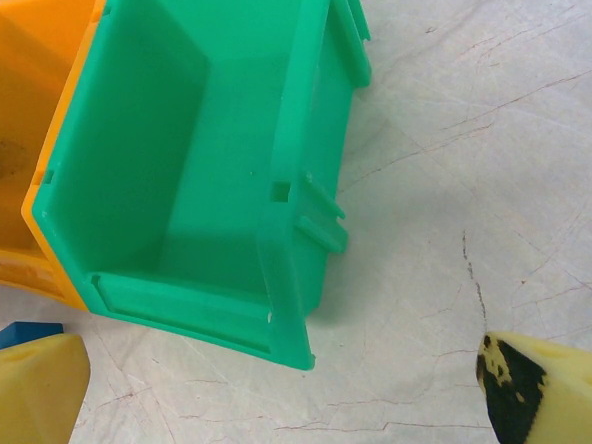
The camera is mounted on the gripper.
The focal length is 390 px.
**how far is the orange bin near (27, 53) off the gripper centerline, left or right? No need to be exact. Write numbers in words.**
seventeen centimetres to the left

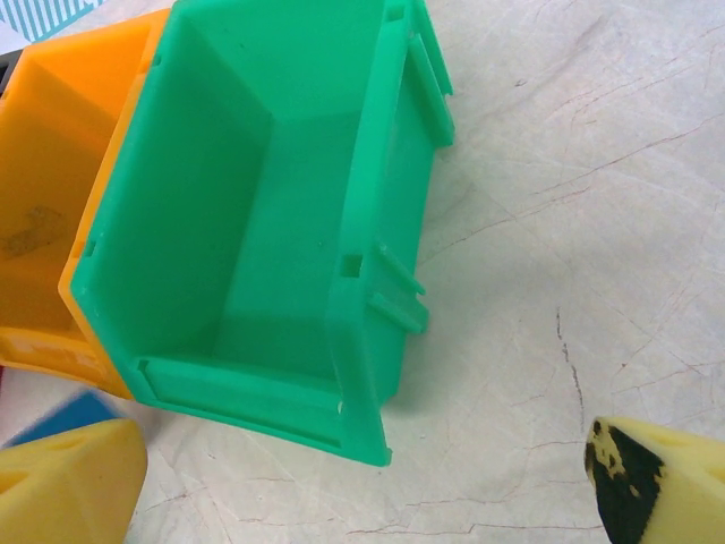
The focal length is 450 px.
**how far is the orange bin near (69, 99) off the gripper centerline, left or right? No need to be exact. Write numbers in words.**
eighteen centimetres to the left

